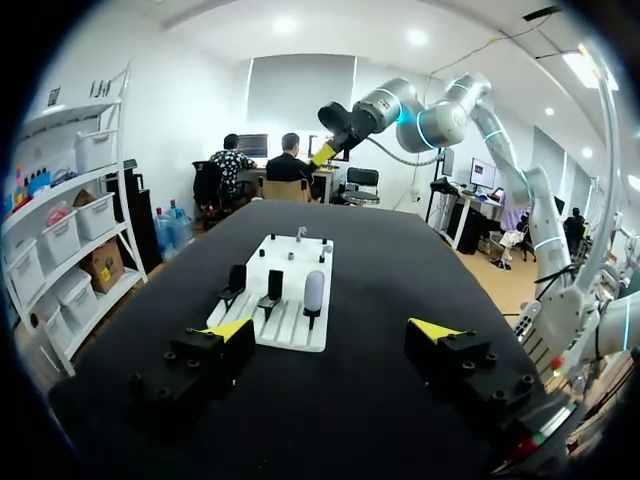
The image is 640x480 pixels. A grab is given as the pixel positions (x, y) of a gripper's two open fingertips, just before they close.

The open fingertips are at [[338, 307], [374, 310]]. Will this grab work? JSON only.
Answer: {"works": false, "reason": "misses"}

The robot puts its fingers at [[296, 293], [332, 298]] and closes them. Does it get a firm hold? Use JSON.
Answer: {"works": true}

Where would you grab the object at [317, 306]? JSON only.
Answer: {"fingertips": [[296, 297], [331, 301]]}

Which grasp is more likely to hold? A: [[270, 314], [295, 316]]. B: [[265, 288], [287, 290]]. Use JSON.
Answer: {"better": "B", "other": "finger_hits_object"}

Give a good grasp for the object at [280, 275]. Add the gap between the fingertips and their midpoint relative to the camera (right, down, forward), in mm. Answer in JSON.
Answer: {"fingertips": [[254, 294], [293, 293]], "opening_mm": 57, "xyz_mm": [-80, 73, 291]}

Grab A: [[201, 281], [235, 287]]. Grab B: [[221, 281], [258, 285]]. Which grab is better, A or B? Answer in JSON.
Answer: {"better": "B", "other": "finger_hits_object"}

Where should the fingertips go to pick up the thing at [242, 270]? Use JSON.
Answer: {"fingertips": [[219, 284], [254, 292]]}

